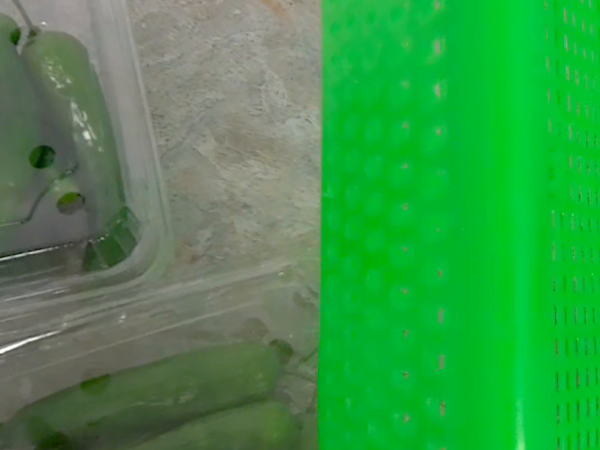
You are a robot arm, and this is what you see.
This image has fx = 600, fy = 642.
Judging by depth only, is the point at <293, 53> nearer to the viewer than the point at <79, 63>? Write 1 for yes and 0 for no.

0

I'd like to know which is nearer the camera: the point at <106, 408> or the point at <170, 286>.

The point at <106, 408>.

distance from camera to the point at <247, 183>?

About 30.6 cm.

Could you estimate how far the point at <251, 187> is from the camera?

About 30.6 cm.

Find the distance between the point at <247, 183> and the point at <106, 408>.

About 11.2 cm.

